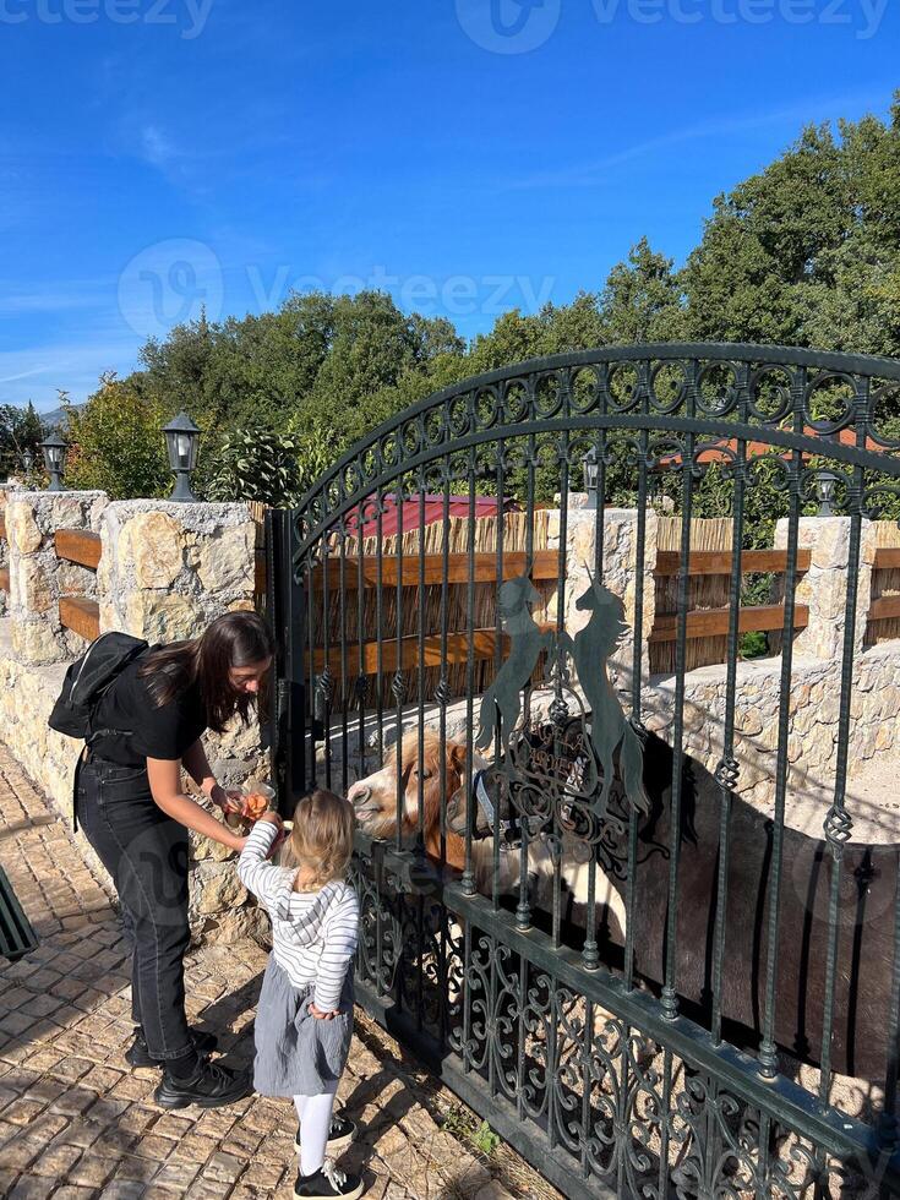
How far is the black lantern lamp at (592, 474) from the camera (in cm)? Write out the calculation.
Edge pixels: (592, 446), (595, 509)
Physical size ~ 31.0 cm
Size in pixels = sqrt((595 - 592)**2 + (509 - 446)**2) = 63 px
Focal length ~ 830 px
Depth = focal length * physical size / size in pixels = 830 * 31.0 / 63 = 408.4 cm
